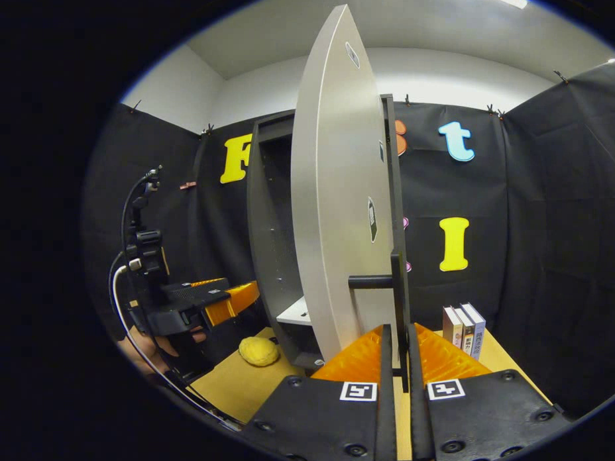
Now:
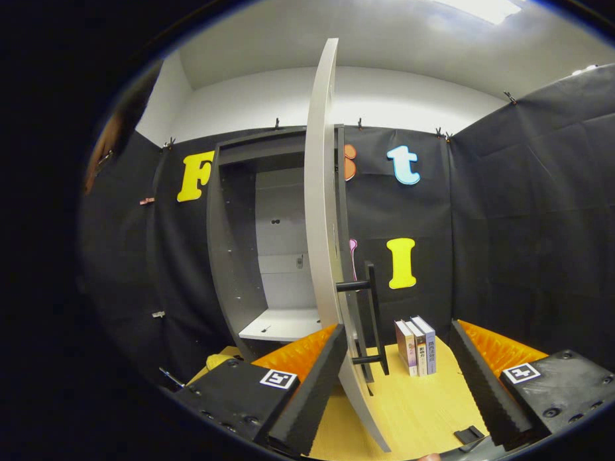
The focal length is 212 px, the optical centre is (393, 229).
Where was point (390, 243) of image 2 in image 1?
[443, 222]
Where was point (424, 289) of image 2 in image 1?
[476, 273]
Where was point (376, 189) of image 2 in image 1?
[429, 165]
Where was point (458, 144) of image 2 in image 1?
[513, 121]
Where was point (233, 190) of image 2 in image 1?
[276, 167]
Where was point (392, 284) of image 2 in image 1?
[443, 266]
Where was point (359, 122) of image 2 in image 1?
[406, 99]
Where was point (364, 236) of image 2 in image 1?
[416, 214]
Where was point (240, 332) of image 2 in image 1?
[278, 315]
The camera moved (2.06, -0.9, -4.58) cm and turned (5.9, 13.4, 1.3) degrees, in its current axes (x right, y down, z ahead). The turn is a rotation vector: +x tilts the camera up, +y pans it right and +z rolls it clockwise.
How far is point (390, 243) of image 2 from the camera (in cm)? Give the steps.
Same point in image 1: (443, 222)
Lens distortion: small
With the camera's turn undone = (443, 222) rotated by (-5.9, -13.4, -1.3) degrees = (393, 243)
Disparity in x = 393 - 390 = 3 px, too small to triangulate
Estimated depth: about 104.1 cm
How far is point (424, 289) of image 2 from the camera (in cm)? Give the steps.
Same point in image 1: (476, 273)
Lens distortion: too large to triangulate
Estimated depth: about 108.5 cm
